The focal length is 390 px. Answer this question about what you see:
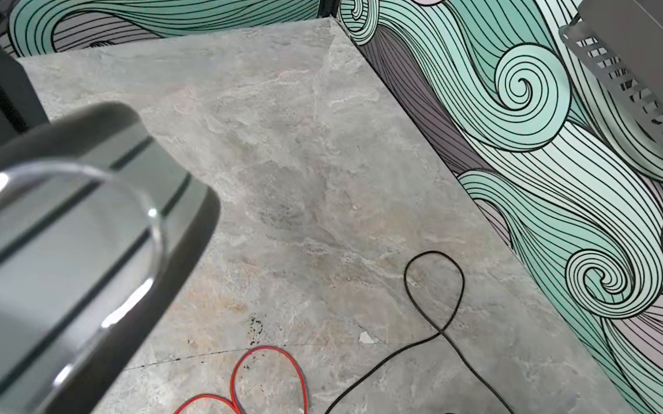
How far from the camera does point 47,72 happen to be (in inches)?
23.94

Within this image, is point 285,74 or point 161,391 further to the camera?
point 285,74

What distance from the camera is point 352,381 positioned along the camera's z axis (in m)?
0.474

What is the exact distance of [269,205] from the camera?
57.7 centimetres

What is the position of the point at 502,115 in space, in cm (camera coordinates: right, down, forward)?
(28.1, -14.0, 60.5)

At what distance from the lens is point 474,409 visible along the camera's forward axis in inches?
19.10

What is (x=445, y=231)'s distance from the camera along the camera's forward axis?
625 mm

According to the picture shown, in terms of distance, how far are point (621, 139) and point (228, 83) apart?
592 mm

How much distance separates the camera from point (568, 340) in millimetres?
570

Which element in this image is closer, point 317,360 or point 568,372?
point 317,360

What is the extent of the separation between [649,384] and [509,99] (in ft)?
1.516

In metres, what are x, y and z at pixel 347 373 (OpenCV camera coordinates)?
(0.023, 0.194, 0.478)

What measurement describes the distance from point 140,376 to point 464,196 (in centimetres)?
53.4

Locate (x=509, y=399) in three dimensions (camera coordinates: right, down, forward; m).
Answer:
(0.248, 0.251, 0.501)

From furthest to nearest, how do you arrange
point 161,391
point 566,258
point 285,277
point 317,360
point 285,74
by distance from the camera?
point 285,74, point 566,258, point 285,277, point 317,360, point 161,391

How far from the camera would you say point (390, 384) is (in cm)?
48.1

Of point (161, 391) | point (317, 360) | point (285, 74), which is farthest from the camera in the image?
point (285, 74)

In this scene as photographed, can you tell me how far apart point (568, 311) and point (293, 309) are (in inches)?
17.84

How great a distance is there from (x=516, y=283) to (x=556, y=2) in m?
0.390

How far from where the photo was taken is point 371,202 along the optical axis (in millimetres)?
622

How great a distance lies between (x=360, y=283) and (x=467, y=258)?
7.52 inches

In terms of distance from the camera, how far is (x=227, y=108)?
651 millimetres

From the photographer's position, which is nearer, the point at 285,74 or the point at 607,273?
the point at 607,273
